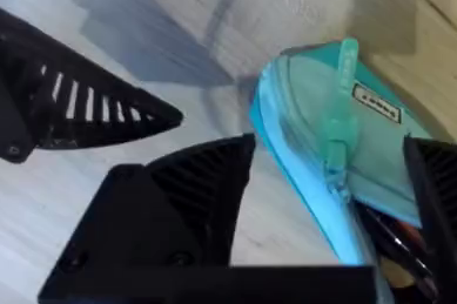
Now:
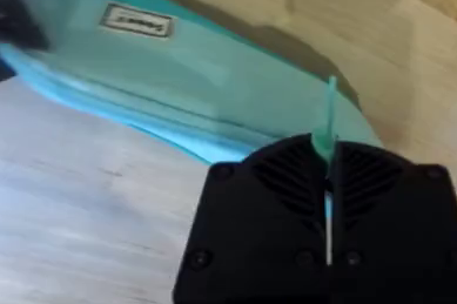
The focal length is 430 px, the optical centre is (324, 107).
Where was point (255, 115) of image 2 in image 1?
out of view
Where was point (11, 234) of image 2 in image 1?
hidden
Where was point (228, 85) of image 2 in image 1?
hidden
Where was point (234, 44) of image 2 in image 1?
hidden
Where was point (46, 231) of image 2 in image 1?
hidden
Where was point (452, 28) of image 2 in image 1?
out of view
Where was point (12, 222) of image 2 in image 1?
hidden
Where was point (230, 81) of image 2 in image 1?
hidden
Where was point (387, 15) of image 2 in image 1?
out of view
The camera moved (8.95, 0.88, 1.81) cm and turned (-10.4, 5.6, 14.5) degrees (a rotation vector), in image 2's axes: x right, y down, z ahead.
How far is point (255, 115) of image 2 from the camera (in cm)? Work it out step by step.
Match in image 1: out of view, so can't triangulate
Depth by eye: about 21.1 cm
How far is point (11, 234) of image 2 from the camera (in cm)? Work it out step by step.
Match in image 1: hidden, so can't triangulate
Depth by eye: about 32.4 cm
